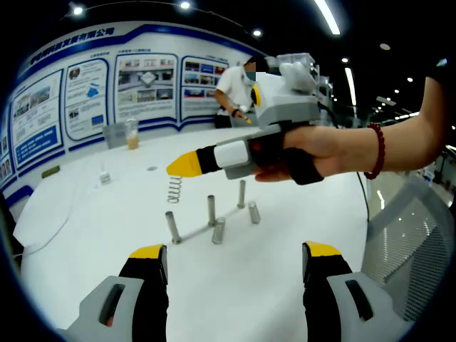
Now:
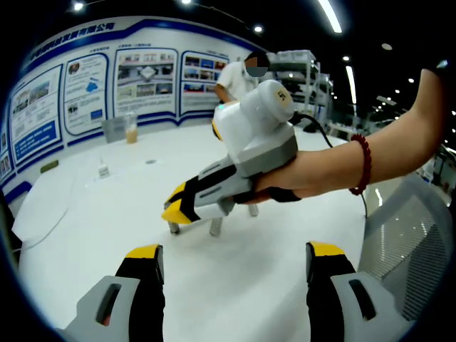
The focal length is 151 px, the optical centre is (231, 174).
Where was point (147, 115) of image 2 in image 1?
[148, 121]
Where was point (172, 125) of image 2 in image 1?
[173, 130]
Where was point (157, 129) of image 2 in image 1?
[158, 134]
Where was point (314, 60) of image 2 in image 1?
[313, 63]
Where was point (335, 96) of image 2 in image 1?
[335, 98]
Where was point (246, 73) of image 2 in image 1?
[246, 77]
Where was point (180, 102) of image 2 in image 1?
[181, 107]
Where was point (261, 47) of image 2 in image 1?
[260, 51]
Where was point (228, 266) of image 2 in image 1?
[231, 271]
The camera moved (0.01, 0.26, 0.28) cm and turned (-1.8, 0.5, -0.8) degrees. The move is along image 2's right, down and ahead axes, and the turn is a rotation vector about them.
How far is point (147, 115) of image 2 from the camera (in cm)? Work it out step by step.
Match in image 1: (148, 121)
Lens distortion: too large to triangulate
Estimated depth ≈ 179.9 cm
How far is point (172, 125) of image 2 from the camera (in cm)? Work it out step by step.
Match in image 1: (173, 130)
Lens distortion: too large to triangulate
Estimated depth ≈ 215.6 cm
